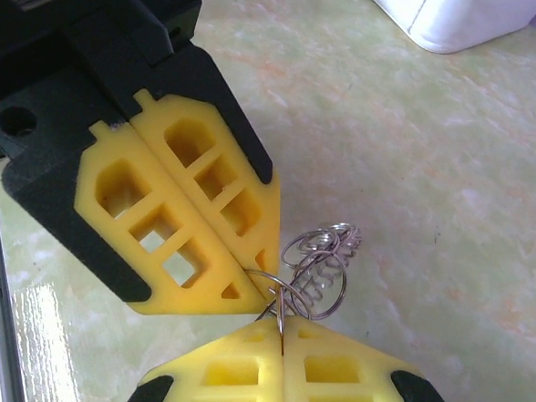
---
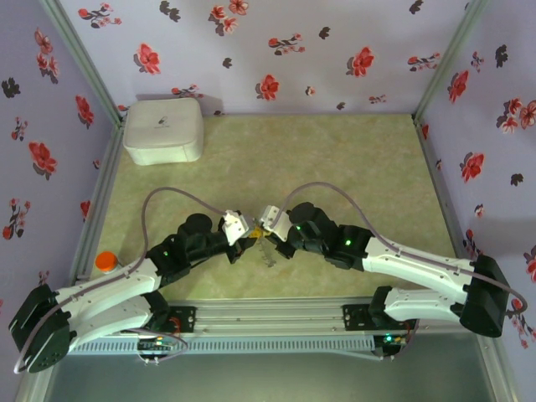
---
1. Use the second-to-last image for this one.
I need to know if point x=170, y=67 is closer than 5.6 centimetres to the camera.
nope
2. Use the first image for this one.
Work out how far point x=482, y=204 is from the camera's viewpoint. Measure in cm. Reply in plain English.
The depth at point x=482, y=204 is 34.3 centimetres.
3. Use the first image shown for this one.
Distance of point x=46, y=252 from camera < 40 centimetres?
yep
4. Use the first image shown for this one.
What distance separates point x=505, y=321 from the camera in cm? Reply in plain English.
From where the picture was taken, point x=505, y=321 is about 28.9 centimetres away.
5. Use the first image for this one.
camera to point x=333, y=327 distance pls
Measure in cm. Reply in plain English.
The distance between the lens and point x=333, y=327 is 27.1 centimetres.
